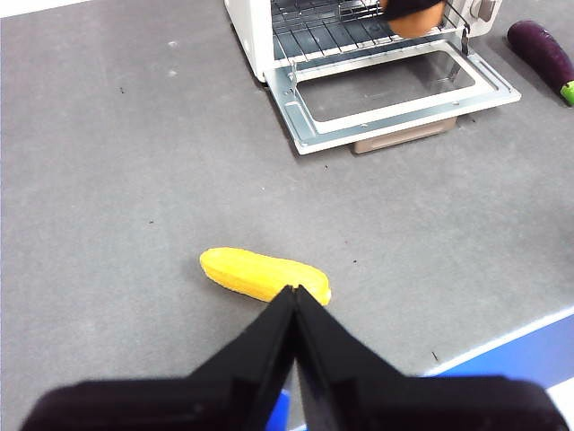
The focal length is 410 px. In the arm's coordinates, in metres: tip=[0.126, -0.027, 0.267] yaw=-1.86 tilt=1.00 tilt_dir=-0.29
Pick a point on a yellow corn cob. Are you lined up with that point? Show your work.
Yellow corn cob: at (257, 276)
Where the gripper would land if it went straight down: below the image
Gap right in the image ≈ -0.037 m
Gap up in the image ≈ 0.133 m
Image right, in the arm's axes = (cos(yaw), sin(yaw)) = (cos(-1.86), sin(-1.86)) = (-0.285, -0.958)
Image up, in the arm's axes = (-sin(yaw), cos(yaw)) = (0.958, -0.285)
Move = gap right × image right + gap up × image up = -0.037 × (-0.285, -0.958) + 0.133 × (0.958, -0.285) = (0.138, -0.002) m
Target = tip + move = (0.126, -0.027) + (0.138, -0.002) = (0.264, -0.029) m
Length of the move = √(0.138² + (-0.002)²) = 0.138 m
Lined up (within 0.02 m)? 0.138 ≥ 0.02, so no
